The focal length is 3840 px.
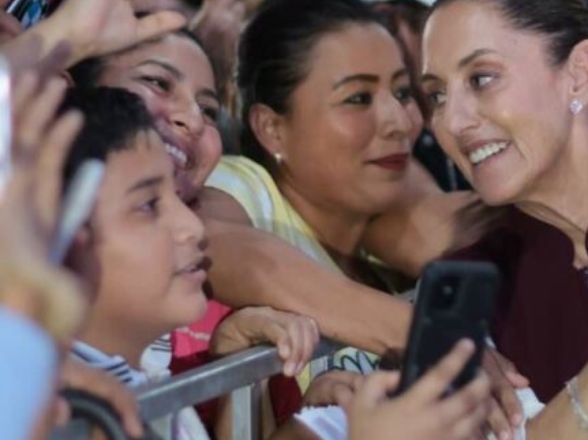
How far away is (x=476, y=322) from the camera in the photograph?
4.76 m

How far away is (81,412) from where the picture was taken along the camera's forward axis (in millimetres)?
4371

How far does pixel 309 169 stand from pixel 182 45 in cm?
61

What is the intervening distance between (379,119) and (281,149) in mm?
234

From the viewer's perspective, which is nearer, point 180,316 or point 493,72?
point 180,316

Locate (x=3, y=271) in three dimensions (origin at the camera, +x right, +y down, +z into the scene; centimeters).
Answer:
(-27, 5, 361)

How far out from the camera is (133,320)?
5.00 m

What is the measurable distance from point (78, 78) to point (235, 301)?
2.28 ft

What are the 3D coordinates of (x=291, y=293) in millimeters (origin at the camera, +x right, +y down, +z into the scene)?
(-4, 115, 5977)

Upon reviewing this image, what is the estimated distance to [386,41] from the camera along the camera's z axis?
24.3 feet

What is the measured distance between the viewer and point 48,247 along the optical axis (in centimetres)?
375

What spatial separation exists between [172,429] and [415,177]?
2792 mm

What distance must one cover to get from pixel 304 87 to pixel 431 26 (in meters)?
0.99

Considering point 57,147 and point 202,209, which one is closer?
point 57,147

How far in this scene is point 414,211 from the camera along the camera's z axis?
7247 mm

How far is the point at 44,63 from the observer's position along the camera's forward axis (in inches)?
188

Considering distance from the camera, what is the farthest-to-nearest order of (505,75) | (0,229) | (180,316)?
(505,75), (180,316), (0,229)

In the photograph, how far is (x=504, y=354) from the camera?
6.14 m

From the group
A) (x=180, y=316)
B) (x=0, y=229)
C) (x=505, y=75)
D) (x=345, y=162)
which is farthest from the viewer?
(x=345, y=162)

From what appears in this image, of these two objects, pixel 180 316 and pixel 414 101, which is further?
pixel 414 101

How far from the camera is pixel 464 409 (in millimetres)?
4646

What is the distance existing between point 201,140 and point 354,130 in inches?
31.3

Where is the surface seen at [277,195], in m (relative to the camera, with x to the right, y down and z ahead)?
(-0.03, -0.05, 7.16)
